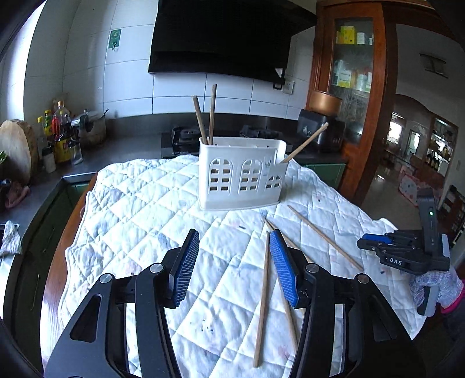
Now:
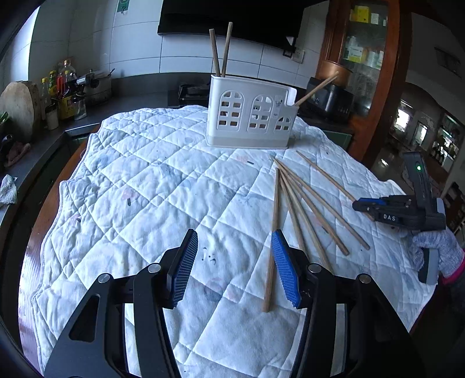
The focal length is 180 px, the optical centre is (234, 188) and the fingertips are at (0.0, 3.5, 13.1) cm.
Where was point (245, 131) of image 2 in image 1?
[236, 194]
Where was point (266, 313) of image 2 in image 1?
[256, 368]
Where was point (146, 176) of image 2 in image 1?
[146, 248]
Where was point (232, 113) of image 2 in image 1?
[222, 179]
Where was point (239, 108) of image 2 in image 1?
[229, 174]
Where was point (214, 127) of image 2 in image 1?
[206, 193]
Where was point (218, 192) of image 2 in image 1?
[213, 265]
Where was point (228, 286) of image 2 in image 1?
[224, 349]
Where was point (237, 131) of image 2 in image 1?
[228, 195]
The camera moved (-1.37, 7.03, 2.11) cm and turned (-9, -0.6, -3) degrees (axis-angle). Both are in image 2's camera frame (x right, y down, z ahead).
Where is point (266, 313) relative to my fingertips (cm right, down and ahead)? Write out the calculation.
Match in image 1: (256, 368)
Lens distortion: large, but it mostly cancels out here
Corrected for the turn = (256, 368) rotated by (9, 0.6, 3) degrees = (247, 320)
Disparity in x = 247 - 266 = -19 px
Pixels from centre = 247 - 234 = 13 px
Depth = (focal length × move right - pixels from centre × move ahead) / disparity = (180 × (-1.37) - 13 × 2.11) / (-19) = (-246.6 - 27.43) / (-19) = -274.03 / (-19) = 14.4 cm
Right of the camera ≈ 3.2 cm
Down from the camera ≈ 12.4 cm
From the fingertips = (right, down, depth) - fingertips = (3.2, 12.4, 14.4) - (0.0, 3.5, 13.1) = (3.2, 8.9, 1.3) cm
Would the fingertips close on that exact spot? no
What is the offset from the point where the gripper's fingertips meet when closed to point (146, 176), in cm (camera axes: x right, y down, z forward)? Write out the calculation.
Match in image 1: (146, 248)
Lens distortion: too large to triangulate
Depth ≈ 25.9 cm
Right of the camera ≈ -13.8 cm
Down from the camera ≈ -1.8 cm
From the fingertips = (right, down, depth) - fingertips = (-13.8, -1.8, 25.9) - (0.0, 3.5, 13.1) = (-13.8, -5.3, 12.8) cm
Would the fingertips close on that exact spot? no
